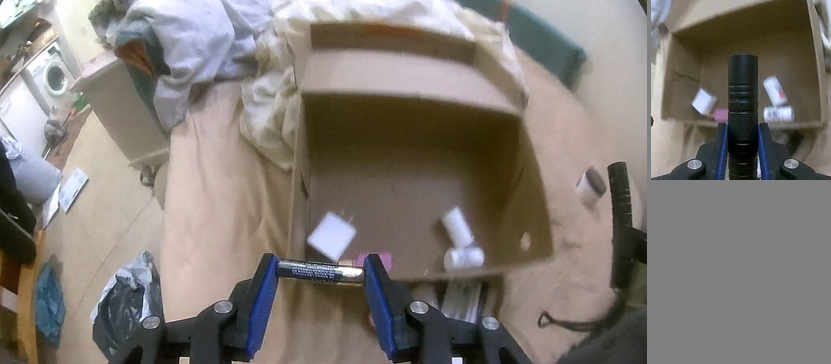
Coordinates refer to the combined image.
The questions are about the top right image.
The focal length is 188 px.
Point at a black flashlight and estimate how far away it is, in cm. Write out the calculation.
Location: (742, 114)
Opposite edges: (727, 120), (758, 120)
Size in the image = 758 - 727 = 31 px
Real size ≈ 1.8 cm
Distance from the camera = focal length · real size / size in the image = 188 · 1.8 / 31 = 10.9 cm
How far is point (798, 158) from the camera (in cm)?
27.0
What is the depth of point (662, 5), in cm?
57.9
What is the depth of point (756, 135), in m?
0.110
